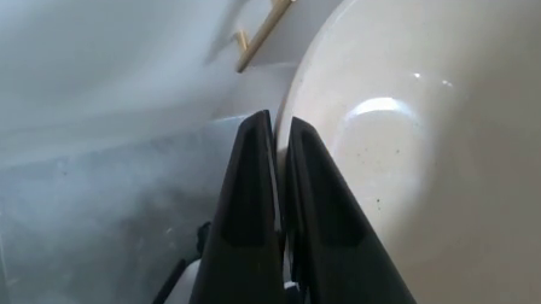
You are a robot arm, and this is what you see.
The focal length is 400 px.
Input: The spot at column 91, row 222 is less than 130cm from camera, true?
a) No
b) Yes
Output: b
